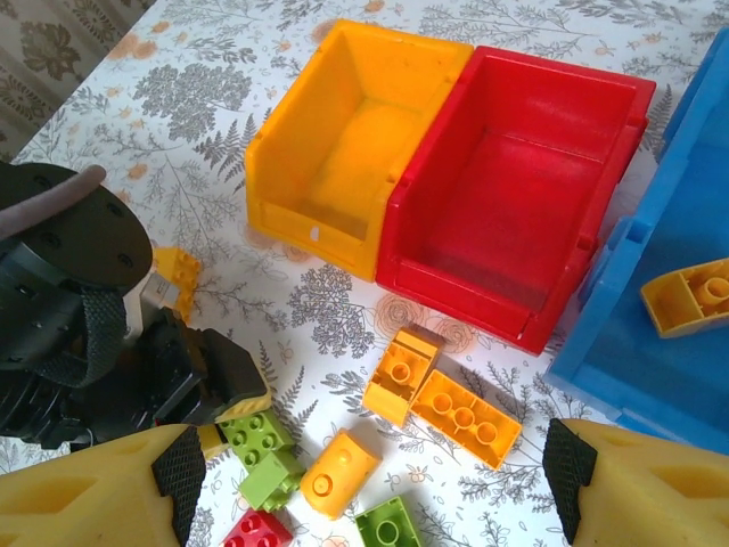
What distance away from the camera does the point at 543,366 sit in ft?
0.975

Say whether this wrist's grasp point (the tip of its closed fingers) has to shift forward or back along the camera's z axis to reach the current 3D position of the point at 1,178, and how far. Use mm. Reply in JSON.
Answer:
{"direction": "forward", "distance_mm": 51}

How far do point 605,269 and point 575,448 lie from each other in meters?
0.145

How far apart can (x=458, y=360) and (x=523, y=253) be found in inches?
3.65

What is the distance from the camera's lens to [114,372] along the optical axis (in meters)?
0.221

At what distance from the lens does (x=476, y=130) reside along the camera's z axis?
357mm

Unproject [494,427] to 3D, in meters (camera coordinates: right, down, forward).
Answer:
(0.078, 0.095, 0.271)

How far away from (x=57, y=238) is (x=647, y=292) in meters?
0.304

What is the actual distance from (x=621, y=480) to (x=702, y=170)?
13.54 inches

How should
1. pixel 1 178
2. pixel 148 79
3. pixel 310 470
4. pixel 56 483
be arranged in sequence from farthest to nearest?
pixel 148 79, pixel 310 470, pixel 1 178, pixel 56 483

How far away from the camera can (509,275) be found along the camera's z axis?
32.3 cm

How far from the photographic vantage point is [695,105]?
0.223 metres

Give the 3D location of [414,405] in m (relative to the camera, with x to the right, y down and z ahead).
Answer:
(0.030, 0.085, 0.287)

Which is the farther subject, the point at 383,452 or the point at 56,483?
the point at 383,452

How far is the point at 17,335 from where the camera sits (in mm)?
156

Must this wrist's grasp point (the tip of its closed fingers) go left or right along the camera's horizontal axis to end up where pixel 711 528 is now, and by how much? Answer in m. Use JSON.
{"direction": "right", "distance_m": 0.041}

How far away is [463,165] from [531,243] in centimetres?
8.4

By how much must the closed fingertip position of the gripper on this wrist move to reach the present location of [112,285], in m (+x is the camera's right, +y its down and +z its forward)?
(-0.093, -0.031, 0.065)

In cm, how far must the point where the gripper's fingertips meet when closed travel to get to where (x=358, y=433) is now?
22.9

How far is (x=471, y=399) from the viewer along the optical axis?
0.283 meters

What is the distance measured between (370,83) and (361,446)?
0.990 feet

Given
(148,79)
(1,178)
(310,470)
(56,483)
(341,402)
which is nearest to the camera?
(56,483)

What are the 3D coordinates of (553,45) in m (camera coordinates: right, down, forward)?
(0.168, -0.207, 0.399)

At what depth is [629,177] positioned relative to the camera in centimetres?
33.5

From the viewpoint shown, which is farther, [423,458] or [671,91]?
[671,91]

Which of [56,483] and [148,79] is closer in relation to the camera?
[56,483]

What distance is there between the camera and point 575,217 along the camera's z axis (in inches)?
12.90
